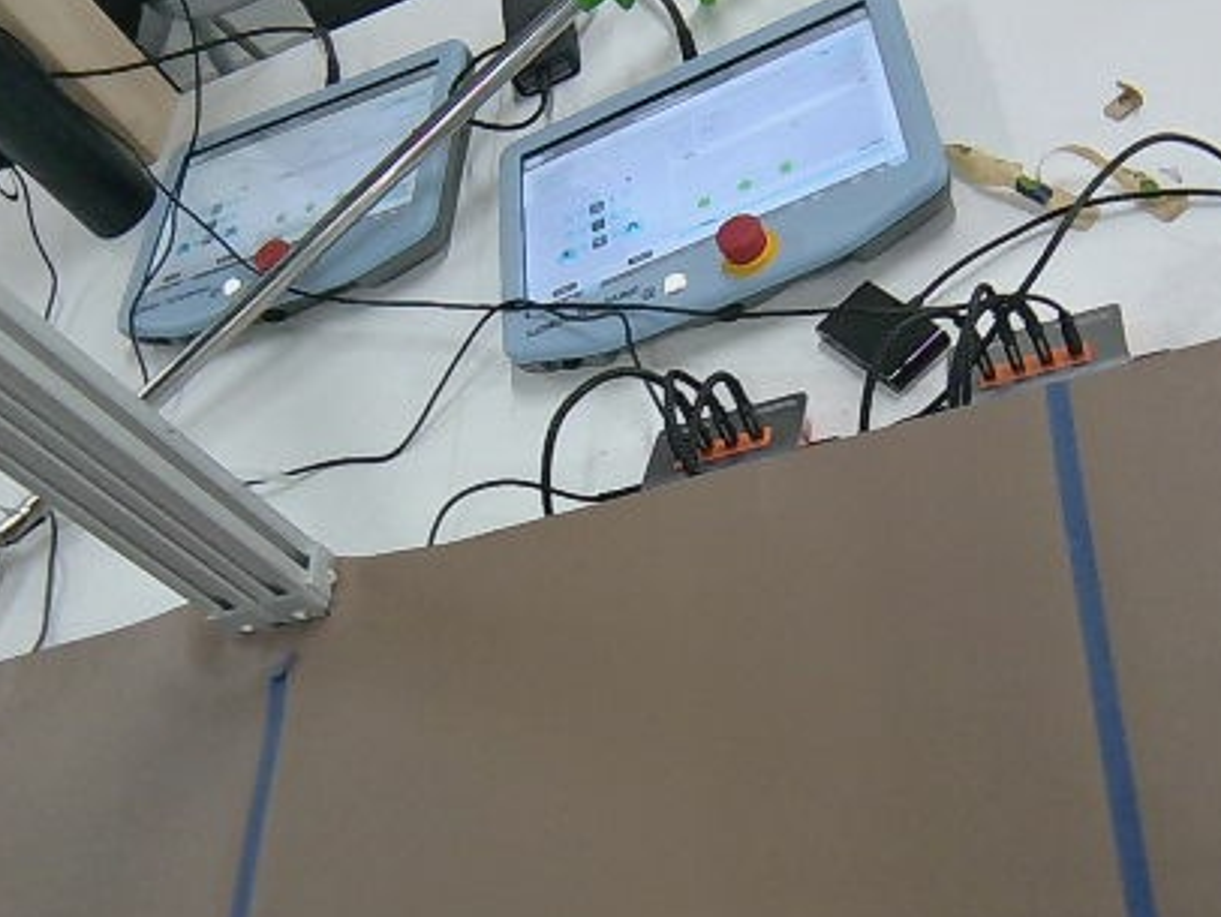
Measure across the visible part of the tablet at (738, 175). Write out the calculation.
Actual size ~ 29.3 cm
Endpoints: (502, 281), (922, 94)
Size in pixels = sqrt((922 - 502)**2 + (281 - 94)**2) = 460 px
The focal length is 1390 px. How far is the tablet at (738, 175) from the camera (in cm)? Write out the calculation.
Depth = focal length * actual size / size in pixels = 1390 * 29.3 / 460 = 88.5 cm
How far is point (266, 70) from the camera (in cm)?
123.5
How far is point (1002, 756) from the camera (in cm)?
52.5
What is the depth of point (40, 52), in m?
1.156
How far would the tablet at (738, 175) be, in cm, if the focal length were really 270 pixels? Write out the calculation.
Depth = focal length * actual size / size in pixels = 270 * 29.3 / 460 = 17.2 cm
